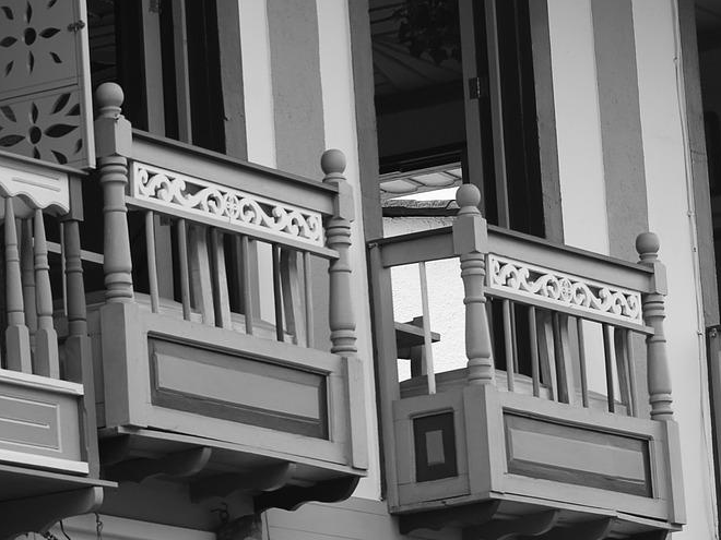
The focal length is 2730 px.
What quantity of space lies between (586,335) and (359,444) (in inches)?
105

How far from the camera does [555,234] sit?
40.9 ft

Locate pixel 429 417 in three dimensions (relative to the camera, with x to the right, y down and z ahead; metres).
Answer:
(0.28, 0.60, 11.05)

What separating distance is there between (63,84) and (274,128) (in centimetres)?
164

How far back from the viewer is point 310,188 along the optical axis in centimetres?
1024

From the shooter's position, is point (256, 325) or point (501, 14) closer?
point (256, 325)

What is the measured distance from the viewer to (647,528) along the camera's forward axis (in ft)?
38.3

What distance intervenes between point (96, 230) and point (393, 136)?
5483mm

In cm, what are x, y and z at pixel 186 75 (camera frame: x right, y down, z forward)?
(-70, -78, 1092)

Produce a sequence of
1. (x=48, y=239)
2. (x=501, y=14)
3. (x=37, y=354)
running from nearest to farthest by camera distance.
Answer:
(x=37, y=354) < (x=48, y=239) < (x=501, y=14)

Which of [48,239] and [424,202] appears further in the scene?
[424,202]

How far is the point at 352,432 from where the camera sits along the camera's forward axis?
10.2 metres

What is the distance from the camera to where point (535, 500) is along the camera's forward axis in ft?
36.0

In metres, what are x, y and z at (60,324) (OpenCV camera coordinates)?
(-1.04, 0.19, 9.50)

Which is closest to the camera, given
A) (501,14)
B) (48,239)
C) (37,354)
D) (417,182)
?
(37,354)

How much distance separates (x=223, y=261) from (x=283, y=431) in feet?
2.16

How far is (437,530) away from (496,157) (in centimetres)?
214

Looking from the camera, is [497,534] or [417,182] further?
[417,182]

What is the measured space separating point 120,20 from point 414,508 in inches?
90.5

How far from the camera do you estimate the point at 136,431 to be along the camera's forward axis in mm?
9313

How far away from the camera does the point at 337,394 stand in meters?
10.2

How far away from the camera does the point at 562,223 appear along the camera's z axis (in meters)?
12.5

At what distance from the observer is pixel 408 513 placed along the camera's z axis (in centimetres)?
1109
